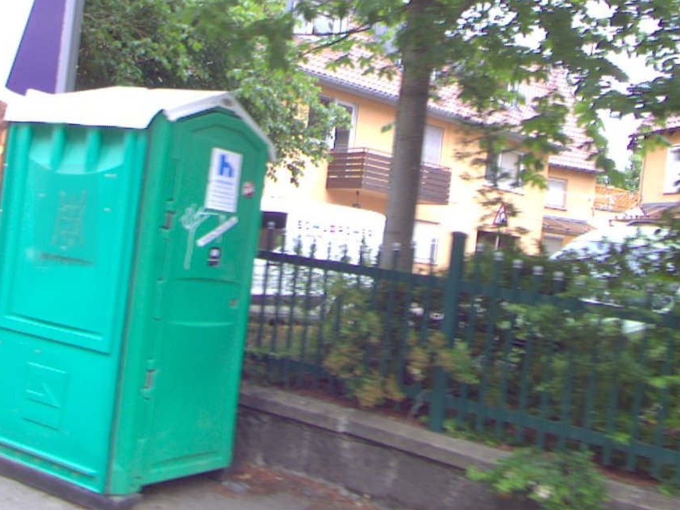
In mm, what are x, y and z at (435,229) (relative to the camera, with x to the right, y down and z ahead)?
(2941, -768, 24748)

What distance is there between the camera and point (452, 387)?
4.55 metres

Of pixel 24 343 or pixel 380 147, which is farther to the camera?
pixel 380 147

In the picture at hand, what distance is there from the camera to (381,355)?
4.98 metres

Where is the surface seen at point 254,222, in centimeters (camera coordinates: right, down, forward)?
(-50, -18, 455)

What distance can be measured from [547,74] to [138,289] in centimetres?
232

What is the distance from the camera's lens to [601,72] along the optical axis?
4.25 meters

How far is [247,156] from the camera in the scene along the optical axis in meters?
4.44

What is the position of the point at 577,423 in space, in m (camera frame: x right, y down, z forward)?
(1.35, 0.92, 4.59)

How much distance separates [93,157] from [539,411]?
2.97 meters

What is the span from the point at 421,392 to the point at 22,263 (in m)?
2.36

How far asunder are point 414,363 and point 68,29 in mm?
3795

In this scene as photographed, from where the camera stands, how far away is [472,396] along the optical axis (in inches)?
196

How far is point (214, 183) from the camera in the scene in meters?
4.28

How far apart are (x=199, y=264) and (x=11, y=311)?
3.61 feet

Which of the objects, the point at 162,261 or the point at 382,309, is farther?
the point at 382,309

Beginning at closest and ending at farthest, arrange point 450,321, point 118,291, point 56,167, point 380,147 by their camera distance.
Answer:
point 118,291, point 56,167, point 450,321, point 380,147

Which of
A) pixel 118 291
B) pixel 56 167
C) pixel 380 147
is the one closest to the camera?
pixel 118 291

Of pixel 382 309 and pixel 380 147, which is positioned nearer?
pixel 382 309

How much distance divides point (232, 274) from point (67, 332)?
946mm

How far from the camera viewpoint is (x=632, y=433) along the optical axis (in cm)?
447

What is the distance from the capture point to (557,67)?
13.4 feet

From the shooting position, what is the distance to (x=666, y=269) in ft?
16.1
